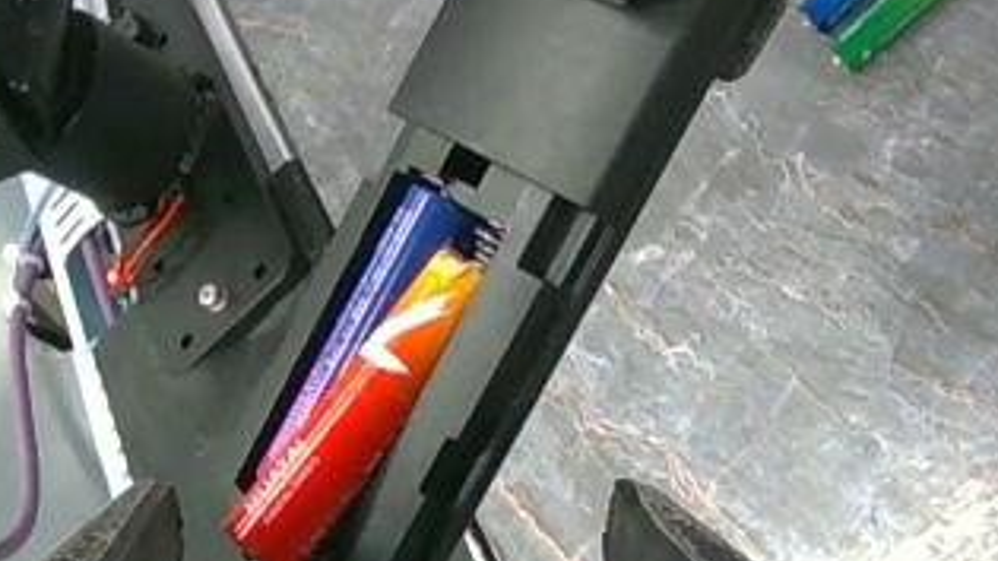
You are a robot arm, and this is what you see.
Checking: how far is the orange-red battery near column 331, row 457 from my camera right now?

approximately 0.140 meters

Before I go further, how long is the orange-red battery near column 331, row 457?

approximately 0.042 meters

